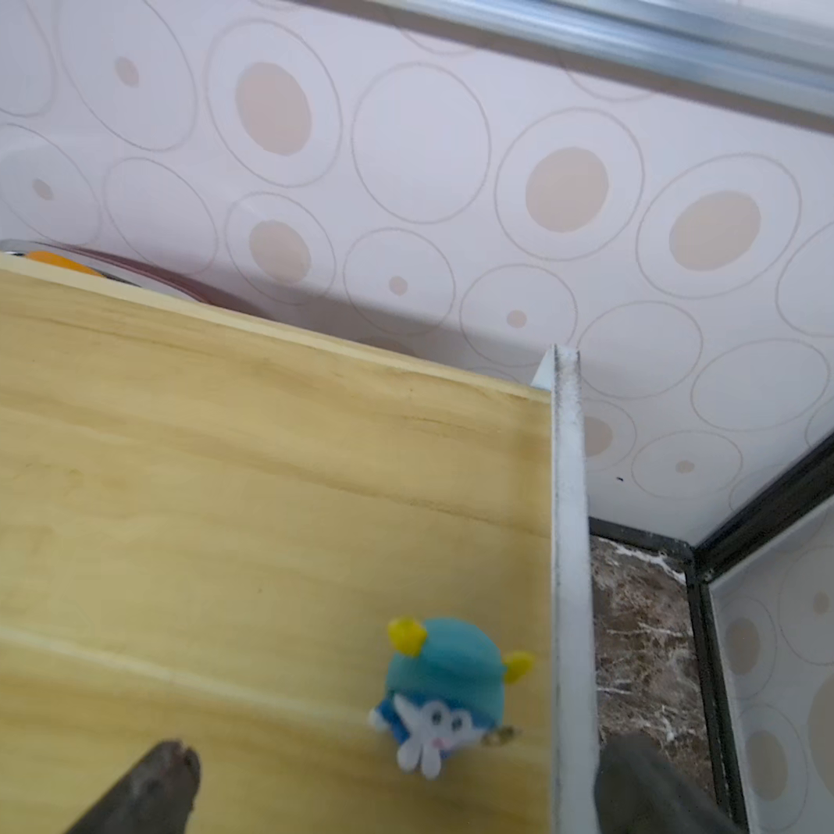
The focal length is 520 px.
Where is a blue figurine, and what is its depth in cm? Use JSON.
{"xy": [439, 711], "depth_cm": 11.8}
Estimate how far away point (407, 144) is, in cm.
38.7
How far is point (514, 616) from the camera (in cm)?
17.3
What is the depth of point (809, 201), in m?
0.357
